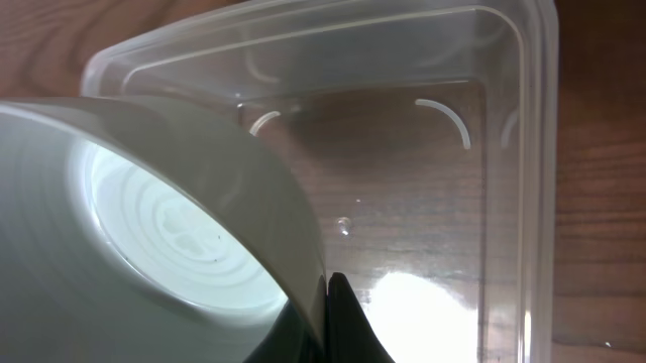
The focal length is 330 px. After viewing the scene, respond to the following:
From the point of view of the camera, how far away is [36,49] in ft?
1.085

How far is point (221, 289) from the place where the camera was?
136mm

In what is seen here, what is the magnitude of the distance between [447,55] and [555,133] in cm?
6.5

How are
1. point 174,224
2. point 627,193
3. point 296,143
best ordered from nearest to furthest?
point 174,224 < point 627,193 < point 296,143

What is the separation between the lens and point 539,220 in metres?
0.164

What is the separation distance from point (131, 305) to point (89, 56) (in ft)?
0.876

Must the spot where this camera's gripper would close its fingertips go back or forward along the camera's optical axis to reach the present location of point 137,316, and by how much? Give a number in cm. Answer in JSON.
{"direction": "forward", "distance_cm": 3.9}

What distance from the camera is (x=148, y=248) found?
13.5 centimetres

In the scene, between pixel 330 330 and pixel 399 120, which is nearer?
pixel 330 330

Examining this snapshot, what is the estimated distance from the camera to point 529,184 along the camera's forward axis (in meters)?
0.164

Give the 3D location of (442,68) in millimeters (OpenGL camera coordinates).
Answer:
(65, 60, -174)

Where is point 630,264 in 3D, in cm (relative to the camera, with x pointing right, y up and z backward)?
(14.5, -3.9, -15.1)

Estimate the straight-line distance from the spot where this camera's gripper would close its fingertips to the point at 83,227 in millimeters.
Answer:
103

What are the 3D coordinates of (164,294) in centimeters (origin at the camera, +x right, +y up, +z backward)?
(-6.8, -5.0, -14.1)

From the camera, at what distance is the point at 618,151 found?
5.85 inches

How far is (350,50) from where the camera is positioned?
0.628 feet

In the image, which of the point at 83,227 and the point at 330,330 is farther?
the point at 83,227

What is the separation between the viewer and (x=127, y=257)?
0.139 m

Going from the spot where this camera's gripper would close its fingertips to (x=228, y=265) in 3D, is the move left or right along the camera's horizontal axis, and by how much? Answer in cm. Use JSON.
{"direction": "left", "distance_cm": 3.6}

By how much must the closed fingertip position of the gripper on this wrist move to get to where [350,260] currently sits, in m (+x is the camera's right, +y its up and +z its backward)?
(0.020, -0.016, -0.114)

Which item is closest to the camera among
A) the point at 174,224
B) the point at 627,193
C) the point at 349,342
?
the point at 349,342

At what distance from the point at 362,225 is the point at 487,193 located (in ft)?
0.237

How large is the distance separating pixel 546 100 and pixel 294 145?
14.1cm

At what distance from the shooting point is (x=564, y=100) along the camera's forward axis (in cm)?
15.5

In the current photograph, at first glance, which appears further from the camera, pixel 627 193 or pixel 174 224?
pixel 627 193

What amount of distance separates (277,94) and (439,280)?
0.505 ft

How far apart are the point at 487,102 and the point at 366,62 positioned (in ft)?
0.225
